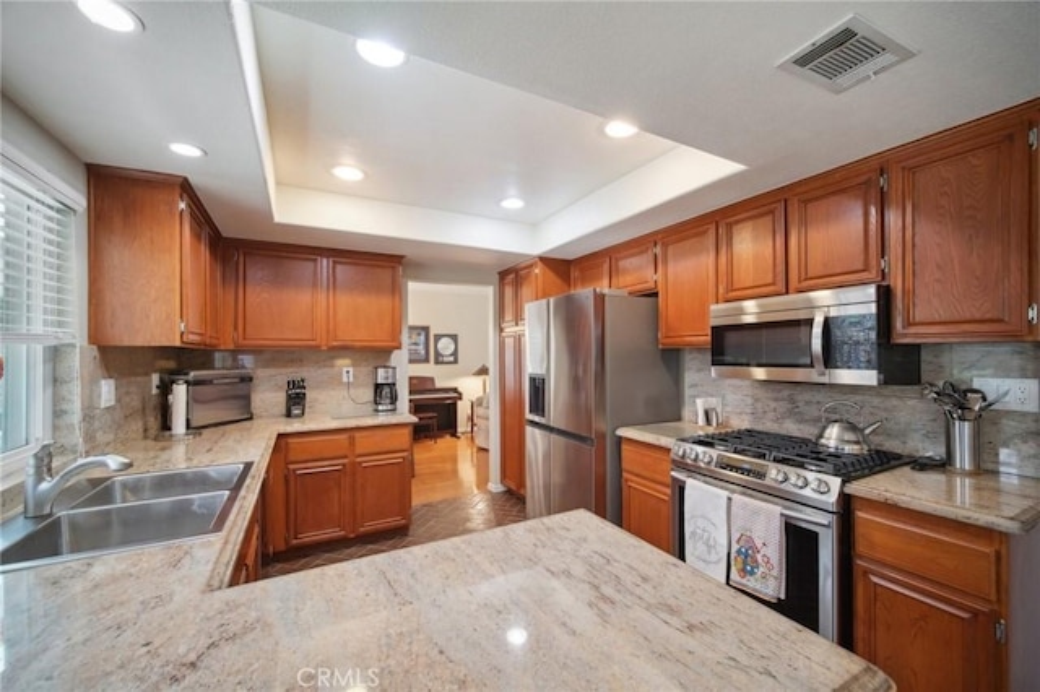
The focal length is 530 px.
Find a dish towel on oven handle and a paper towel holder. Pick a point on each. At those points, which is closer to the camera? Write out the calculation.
Dish towel on oven handle: at (756, 548), depth ≈ 231.3 cm
Paper towel holder: at (176, 411), depth ≈ 291.4 cm
Comparison: 231.3 < 291.4
Closer: dish towel on oven handle
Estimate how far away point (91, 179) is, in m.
2.31
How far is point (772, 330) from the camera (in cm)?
265.0
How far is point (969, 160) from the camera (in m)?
2.05
